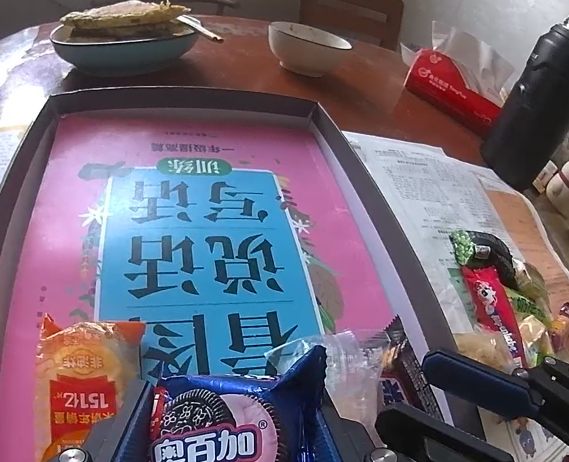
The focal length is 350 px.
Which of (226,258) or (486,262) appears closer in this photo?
(226,258)

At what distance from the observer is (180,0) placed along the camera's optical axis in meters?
1.015

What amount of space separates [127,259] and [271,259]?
80 millimetres

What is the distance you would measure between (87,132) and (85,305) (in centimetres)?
14.9

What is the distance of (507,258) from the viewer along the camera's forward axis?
10.06 inches

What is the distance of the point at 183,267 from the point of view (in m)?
0.179

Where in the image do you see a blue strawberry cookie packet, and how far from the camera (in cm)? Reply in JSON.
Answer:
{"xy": [225, 446], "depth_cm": 8.1}

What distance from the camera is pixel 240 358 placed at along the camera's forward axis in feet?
0.509

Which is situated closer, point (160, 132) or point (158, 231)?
point (158, 231)

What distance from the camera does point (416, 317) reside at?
0.611 ft

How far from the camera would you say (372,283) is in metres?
0.211

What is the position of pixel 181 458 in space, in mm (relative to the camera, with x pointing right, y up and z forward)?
(-27, -61, 78)

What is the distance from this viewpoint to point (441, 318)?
17.1 cm

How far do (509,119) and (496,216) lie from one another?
17.3 centimetres

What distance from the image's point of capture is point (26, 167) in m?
0.180

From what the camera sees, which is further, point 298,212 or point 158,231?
point 298,212

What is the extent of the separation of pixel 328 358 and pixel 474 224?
0.870 ft

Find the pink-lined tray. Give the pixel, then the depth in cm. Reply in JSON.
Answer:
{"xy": [9, 227], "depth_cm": 15.3}

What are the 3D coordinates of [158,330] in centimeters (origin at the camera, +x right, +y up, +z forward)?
(-5.9, -4.6, 15.2)
